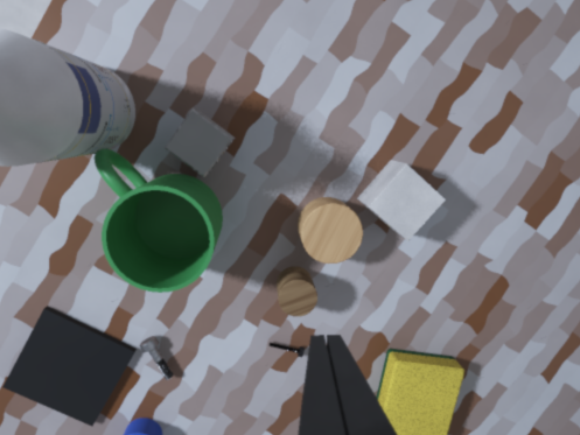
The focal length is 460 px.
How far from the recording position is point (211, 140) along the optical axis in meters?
0.35

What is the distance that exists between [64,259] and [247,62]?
8.88 inches

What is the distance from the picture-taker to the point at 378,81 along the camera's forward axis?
1.259 feet

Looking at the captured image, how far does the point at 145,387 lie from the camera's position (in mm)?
422

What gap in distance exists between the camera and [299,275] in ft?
1.25

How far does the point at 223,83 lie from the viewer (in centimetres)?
37.6

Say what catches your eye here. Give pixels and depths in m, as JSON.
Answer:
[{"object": "cylinder", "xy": [329, 230], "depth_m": 0.366}, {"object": "mug", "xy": [158, 226], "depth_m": 0.390}, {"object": "bottle", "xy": [22, 99], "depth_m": 0.222}, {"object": "cube", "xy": [198, 142], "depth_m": 0.347}, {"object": "bolt", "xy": [298, 351], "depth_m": 0.419}]

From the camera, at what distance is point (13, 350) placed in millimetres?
406

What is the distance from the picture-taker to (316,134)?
1.275 ft

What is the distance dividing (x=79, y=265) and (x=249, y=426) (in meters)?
0.22

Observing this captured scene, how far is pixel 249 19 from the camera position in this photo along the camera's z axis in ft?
1.21

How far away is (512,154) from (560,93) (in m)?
0.06

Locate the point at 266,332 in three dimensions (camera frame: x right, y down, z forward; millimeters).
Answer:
(-21, 106, 419)

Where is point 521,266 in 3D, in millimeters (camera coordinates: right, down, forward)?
(215, 46, 424)
